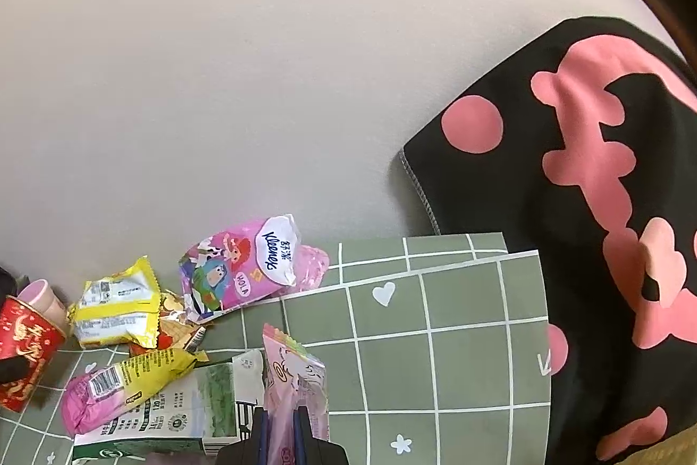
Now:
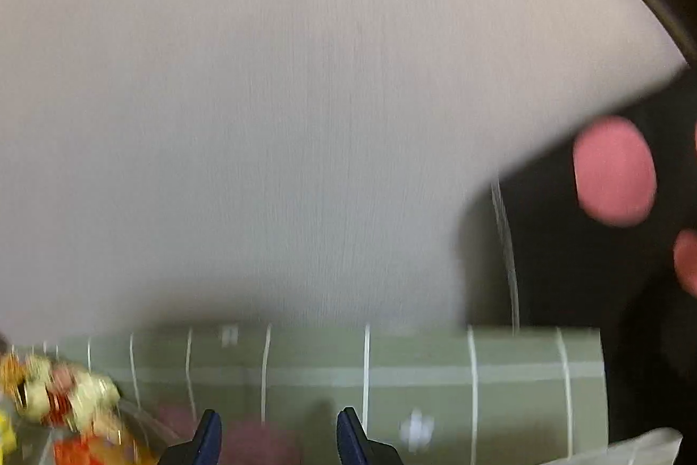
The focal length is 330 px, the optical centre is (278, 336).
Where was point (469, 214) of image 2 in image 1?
[393, 168]
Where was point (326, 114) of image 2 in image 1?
[305, 121]
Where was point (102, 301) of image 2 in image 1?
[165, 246]
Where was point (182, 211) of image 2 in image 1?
[228, 178]
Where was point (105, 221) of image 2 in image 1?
[178, 185]
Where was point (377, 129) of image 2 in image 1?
[332, 127]
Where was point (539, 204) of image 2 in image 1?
[428, 153]
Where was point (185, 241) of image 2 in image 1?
[229, 197]
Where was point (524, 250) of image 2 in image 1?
[427, 182]
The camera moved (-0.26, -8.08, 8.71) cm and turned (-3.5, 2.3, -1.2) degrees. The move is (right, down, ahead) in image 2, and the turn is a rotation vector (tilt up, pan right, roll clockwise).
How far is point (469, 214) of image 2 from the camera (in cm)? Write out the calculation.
Match in image 1: (393, 168)
Lens distortion: too large to triangulate
Depth ≈ 11.3 cm
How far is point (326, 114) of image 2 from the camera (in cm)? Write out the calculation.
Match in image 1: (305, 121)
Lens distortion: too large to triangulate
Depth ≈ 9.4 cm
